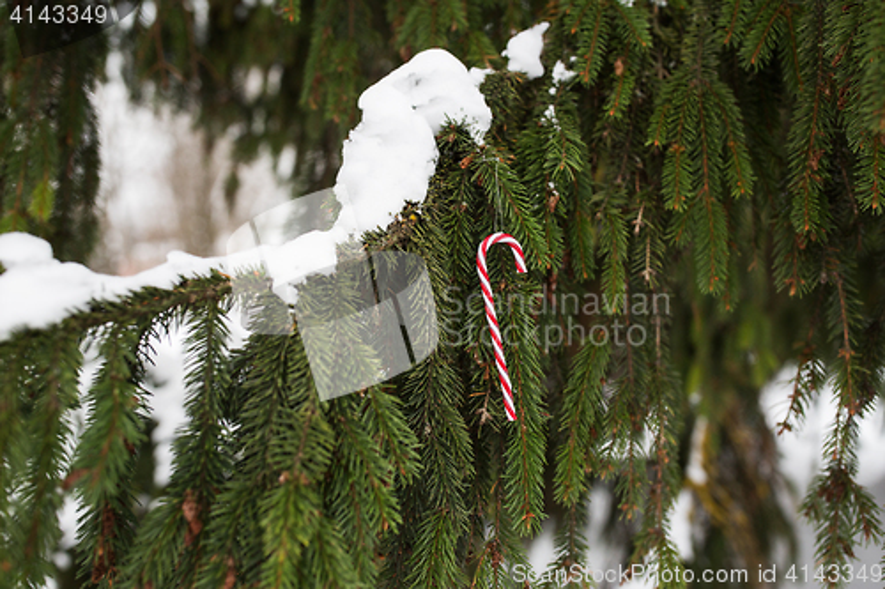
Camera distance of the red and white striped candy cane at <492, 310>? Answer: 39.1 centimeters
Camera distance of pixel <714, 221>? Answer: 46.9 centimeters
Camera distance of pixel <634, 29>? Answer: 46.6 centimeters
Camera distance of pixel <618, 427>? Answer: 46.4 centimeters
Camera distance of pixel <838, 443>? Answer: 48.1 centimeters
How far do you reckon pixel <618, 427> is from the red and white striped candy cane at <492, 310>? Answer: 17.2 centimeters
